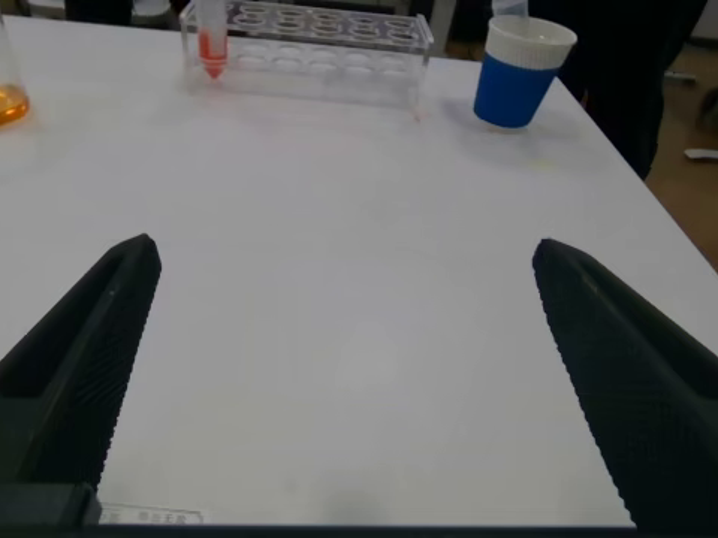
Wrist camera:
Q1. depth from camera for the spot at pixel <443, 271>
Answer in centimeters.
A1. It's about 34.3 centimeters away.

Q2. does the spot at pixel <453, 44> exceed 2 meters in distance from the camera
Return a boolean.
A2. true

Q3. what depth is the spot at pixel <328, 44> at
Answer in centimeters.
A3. About 49.1 centimeters.

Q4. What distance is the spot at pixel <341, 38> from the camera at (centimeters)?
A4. It's about 48.3 centimeters away.

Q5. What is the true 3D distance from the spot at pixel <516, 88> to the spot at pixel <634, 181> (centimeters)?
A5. Somewhere around 13.8 centimeters.

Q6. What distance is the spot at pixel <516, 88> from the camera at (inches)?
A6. 18.7 inches or so.

